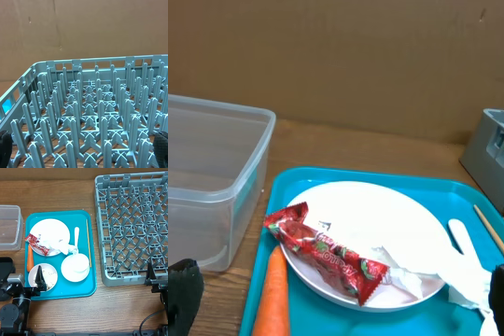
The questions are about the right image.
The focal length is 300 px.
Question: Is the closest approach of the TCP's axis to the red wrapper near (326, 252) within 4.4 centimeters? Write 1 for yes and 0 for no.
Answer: 0

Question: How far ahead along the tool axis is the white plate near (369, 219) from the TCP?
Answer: Approx. 23.0 centimeters

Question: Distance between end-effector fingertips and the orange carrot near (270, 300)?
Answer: Approx. 16.9 centimeters

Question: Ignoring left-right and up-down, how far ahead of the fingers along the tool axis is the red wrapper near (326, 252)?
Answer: Approx. 13.1 centimeters

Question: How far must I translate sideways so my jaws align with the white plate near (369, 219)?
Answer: Right: 2.6 centimeters

